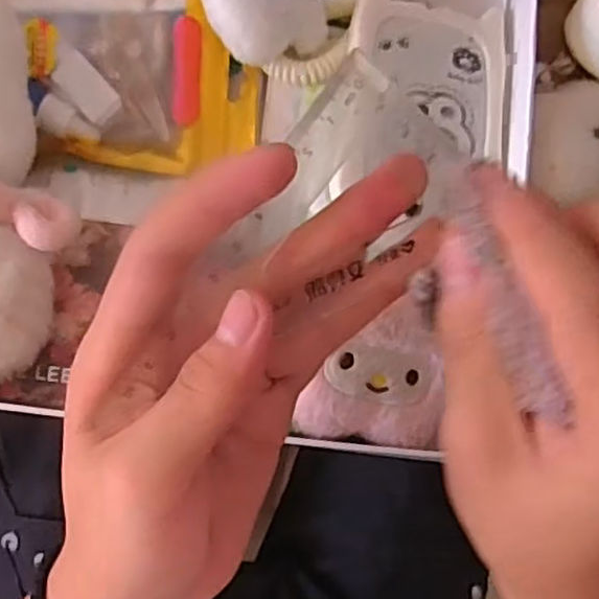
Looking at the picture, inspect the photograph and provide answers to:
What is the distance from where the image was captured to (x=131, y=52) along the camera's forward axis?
35.7 centimetres

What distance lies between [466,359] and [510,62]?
0.700 feet

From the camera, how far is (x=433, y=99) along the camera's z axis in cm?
35.5

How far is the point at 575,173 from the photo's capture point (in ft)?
1.168

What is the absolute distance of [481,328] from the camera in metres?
0.202

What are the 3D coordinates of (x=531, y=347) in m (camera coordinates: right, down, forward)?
(0.058, 0.014, 0.192)

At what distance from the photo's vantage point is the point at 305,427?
30.3 centimetres

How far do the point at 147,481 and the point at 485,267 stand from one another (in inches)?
4.11

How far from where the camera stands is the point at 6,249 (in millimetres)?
289

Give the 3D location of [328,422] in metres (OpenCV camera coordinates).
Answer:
(0.011, 0.053, 0.302)

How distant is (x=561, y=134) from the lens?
1.175 ft

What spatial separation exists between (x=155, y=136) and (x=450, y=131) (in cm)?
13.6

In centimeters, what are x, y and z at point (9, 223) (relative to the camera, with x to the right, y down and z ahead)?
(-11.8, -3.0, 29.1)

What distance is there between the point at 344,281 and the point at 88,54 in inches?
8.30

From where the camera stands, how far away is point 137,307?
0.194 m

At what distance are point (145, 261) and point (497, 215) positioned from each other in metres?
0.090

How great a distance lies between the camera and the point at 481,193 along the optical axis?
0.649 feet
